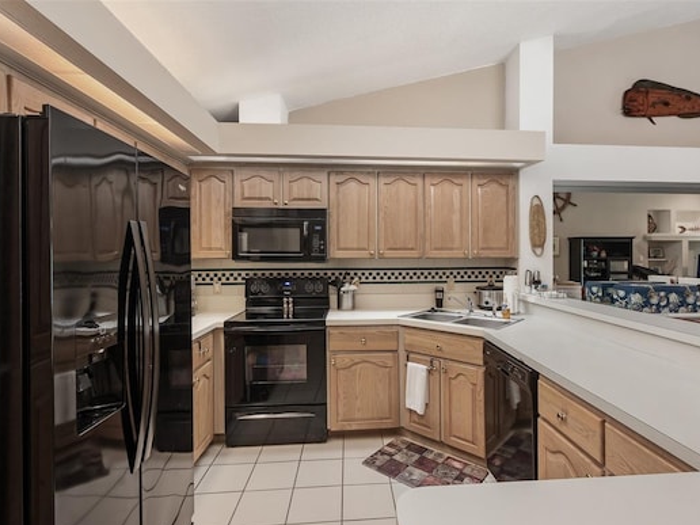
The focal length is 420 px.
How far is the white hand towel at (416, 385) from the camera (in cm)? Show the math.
Edge pixels: (420, 363), (418, 414)
Real size ≈ 36.1 cm
Apparent size = √((420 − 418)² + (414 − 363)²) = 51 px
Distance = focal length × real size ÷ apparent size = 420 × 36.1 ÷ 51 = 297.3 cm
